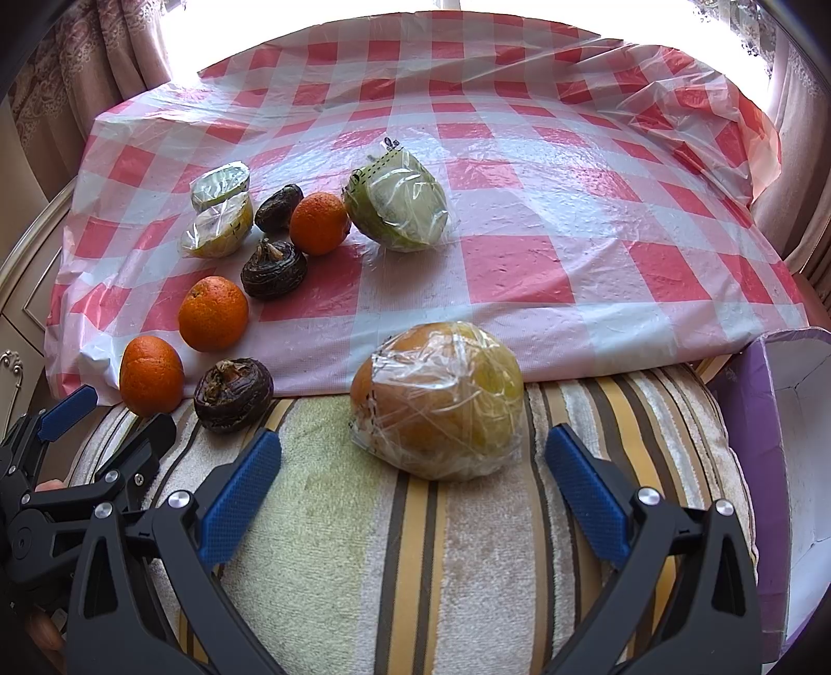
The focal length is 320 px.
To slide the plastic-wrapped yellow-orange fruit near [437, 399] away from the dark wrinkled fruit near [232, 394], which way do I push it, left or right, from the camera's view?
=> Right.
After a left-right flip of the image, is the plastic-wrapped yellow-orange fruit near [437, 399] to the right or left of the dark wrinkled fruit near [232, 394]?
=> Left.
